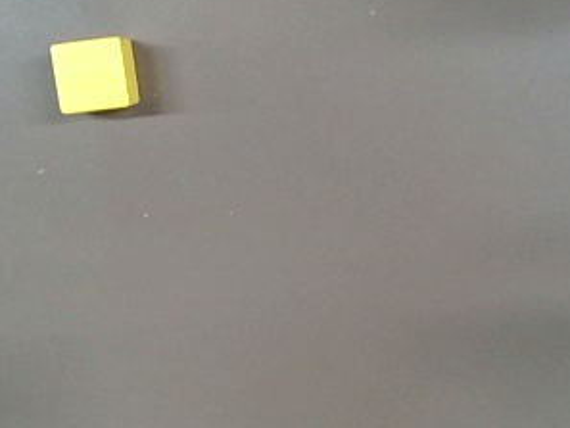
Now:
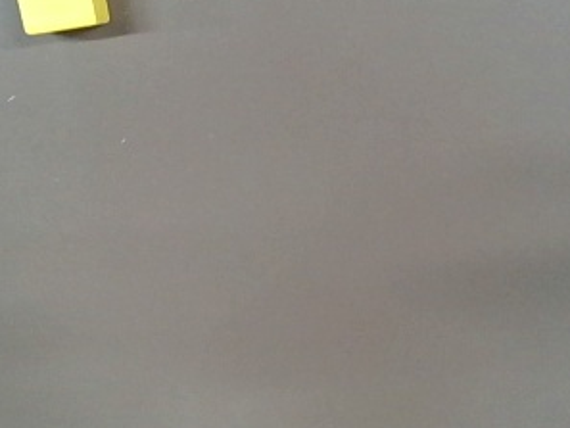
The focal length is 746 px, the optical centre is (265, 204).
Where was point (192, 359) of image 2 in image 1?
out of view
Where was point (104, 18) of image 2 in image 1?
[135, 99]
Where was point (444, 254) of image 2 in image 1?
[453, 333]
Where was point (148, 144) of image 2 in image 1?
[170, 220]
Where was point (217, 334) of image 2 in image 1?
[229, 407]
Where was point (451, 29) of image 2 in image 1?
[463, 120]
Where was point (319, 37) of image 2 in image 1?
[338, 123]
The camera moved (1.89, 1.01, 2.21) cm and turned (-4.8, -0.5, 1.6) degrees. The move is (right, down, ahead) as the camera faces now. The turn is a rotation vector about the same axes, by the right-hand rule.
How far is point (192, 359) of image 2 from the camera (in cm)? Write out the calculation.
Match in image 1: out of view, so can't triangulate
Estimated depth ≈ 61.8 cm
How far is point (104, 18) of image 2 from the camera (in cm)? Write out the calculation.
Match in image 1: (135, 99)
Lens distortion: small
Without the rotation = (135, 99) rotated by (4.8, 0.5, -1.6) degrees = (136, 38)
Disparity in x = 136 − 104 = 32 px
Pixels from centre = 136 − 265 = -129 px
Depth = (focal length × move right − pixels from centre × move ahead) ÷ disparity = (746 × 1.89 − (-129) × 2.21) ÷ 32 = (1409.94 − (-285.09)) ÷ 32 = 1695.03 ÷ 32 = 53.0 cm
